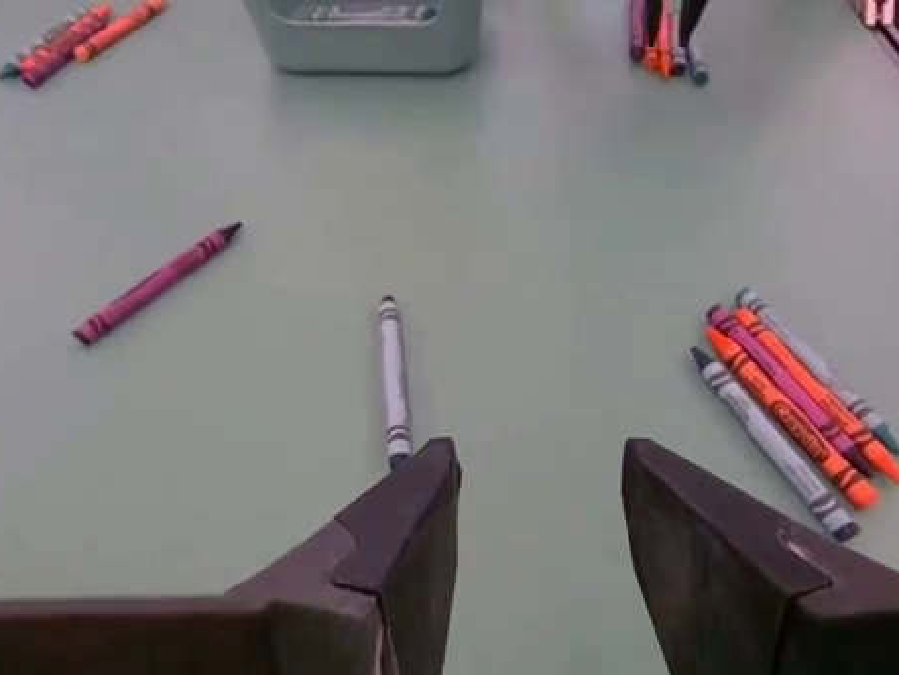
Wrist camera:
If a left-to-right scan line sweeps across the photo, does it pass the gripper after or before the purple-pink crayon at [111, 315]?
(a) before
(b) after
b
If you guide a person sharing the camera's view toward the blue-grey crayon at [801, 479] by clock directions, with 12 straight ahead, is it closer to 3 o'clock or 9 o'clock?
(a) 9 o'clock
(b) 3 o'clock
b
To bring the purple-pink crayon at [111, 315] and the gripper together by moving only the purple-pink crayon at [111, 315], which way should it go in the camera view: right or left?
(a) left
(b) right
b
With a dark bar growing down from the image's top, would the purple-pink crayon at [111, 315] stay uncovered longer than the blue-grey crayon at [801, 479]?
(a) no
(b) yes
a
